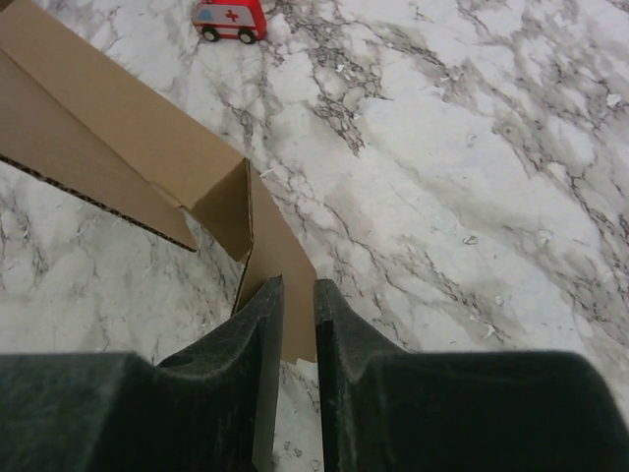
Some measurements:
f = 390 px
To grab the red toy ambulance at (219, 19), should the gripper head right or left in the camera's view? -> left
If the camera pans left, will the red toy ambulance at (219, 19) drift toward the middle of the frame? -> yes
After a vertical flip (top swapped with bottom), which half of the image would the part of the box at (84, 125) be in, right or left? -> left
